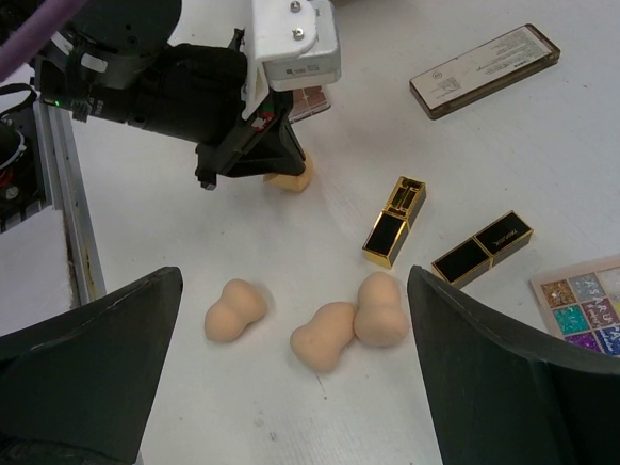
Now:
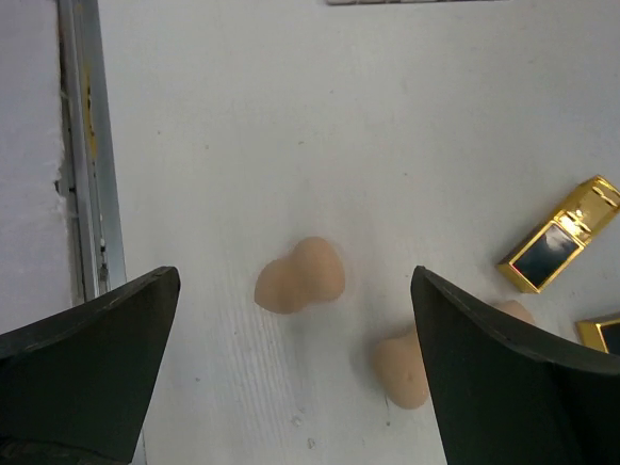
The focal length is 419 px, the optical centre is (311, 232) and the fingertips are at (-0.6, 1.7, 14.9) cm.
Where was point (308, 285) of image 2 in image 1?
[238, 314]
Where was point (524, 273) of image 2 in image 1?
[375, 251]
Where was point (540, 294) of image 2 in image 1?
[395, 262]
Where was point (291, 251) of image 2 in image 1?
[220, 295]
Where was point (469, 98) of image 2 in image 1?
[319, 167]
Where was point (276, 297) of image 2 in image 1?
[221, 331]
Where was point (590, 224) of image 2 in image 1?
[404, 205]
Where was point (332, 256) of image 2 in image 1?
[249, 287]
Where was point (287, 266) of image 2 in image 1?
[220, 306]
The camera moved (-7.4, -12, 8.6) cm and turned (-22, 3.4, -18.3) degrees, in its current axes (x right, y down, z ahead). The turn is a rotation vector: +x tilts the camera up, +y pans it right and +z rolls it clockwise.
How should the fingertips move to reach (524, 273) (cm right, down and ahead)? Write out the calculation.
In image 1: (375, 251)
Lens distortion: small
Without the rotation = (375, 251) rotated by (22, -3.4, 18.3) degrees = (369, 104)
Shift in y = 104 − 273 = -169 px
Pixels from centre = 104 − 232 = -128 px
Depth = (focal length × move down − pixels from centre × move ahead) ÷ shift = (419 × (-12) − (-128) × 8.6) ÷ (-169) = (-5028 − (-1100.8)) ÷ (-169) = -3927.2 ÷ (-169) = 23.2 cm
Right of the camera ≈ 11.9 cm
Down from the camera ≈ 2.3 cm
Offset = (right, down, depth) − fingertips = (11.9, 2.3, 23.2) − (-0.6, 1.7, 14.9) = (12.5, 0.6, 8.3) cm
Between the fingers? no
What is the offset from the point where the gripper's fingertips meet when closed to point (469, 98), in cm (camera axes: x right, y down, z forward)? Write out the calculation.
In image 1: (319, 167)
Lens distortion: small
Without the rotation = (319, 167) rotated by (22, -3.4, 18.3) degrees = (345, -12)
Shift in x = 345 − 469 = -124 px
Pixels from centre = 345 − 311 = 34 px
Depth = (focal length × move right − pixels from centre × move ahead) ÷ shift = (419 × (-7.4) − 34 × 8.6) ÷ (-124) = (-3100.6 − 292.4) ÷ (-124) = -3393 ÷ (-124) = 27.4 cm
Right of the camera = (x − centre x) × depth ÷ focal length = (469 − 311) × 27.4 ÷ 419 = 10.3 cm
Down from the camera = (y − centre y) × depth ÷ focal length = (98 − 232) × 27.4 ÷ 419 = -8.8 cm
Offset = (right, down, depth) − fingertips = (10.3, -8.8, 27.4) − (-0.6, 1.7, 14.9) = (10.9, -10.5, 12.5) cm
Between the fingers? no
